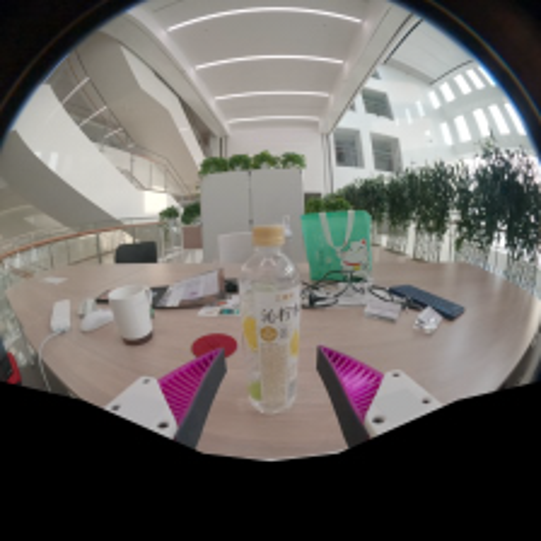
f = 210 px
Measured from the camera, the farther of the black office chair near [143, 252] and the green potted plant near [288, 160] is the green potted plant.
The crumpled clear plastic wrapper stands 23 mm high.
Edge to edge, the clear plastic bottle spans 52 mm.
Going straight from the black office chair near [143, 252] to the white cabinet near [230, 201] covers 1782 mm.
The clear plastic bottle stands 216 mm high.
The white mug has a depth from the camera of 331 mm.
